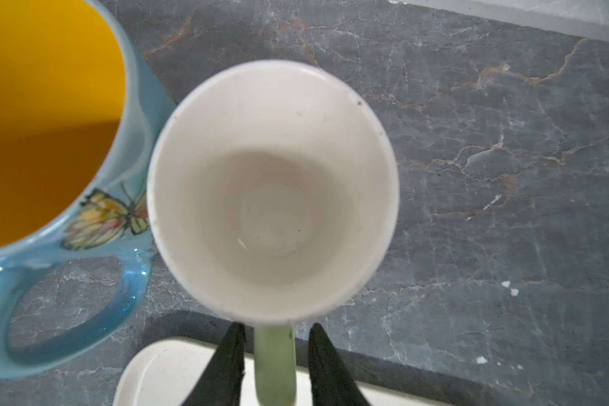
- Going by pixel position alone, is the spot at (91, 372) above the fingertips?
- No.
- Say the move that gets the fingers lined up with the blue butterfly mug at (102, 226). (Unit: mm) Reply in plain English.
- Move 55 mm left and 48 mm up.
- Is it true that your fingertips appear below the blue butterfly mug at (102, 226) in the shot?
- Yes.
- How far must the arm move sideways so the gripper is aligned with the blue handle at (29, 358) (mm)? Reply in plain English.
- About 90 mm left.
